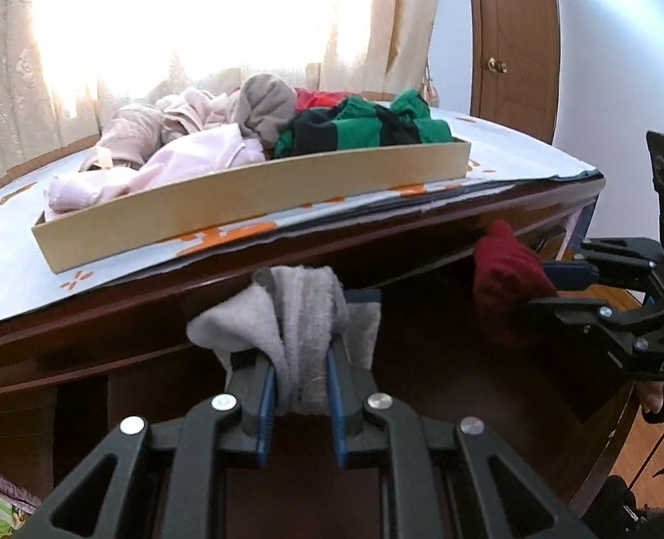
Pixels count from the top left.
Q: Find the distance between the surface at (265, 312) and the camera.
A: Estimated at 109 mm.
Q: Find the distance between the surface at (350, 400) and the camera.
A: Estimated at 80 mm.
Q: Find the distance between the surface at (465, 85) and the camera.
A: Estimated at 853 mm.
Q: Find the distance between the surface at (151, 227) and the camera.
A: Estimated at 130 mm.
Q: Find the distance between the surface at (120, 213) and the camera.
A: Estimated at 118 mm.
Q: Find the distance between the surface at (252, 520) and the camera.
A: Estimated at 141 mm.
